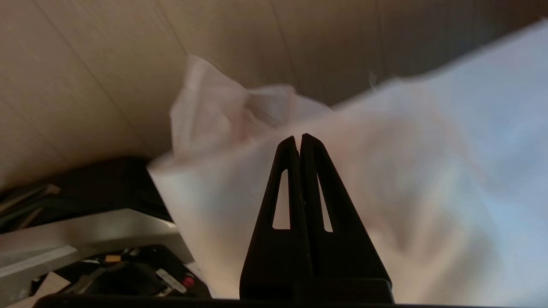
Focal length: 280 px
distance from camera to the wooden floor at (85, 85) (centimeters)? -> 56.9 cm
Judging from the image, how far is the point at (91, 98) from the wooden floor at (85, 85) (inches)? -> 1.2 in
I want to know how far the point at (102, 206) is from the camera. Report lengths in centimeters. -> 48.2 cm
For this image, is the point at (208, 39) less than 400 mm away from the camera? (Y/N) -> N
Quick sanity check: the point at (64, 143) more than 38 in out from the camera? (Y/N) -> N
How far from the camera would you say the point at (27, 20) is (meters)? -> 0.494 m
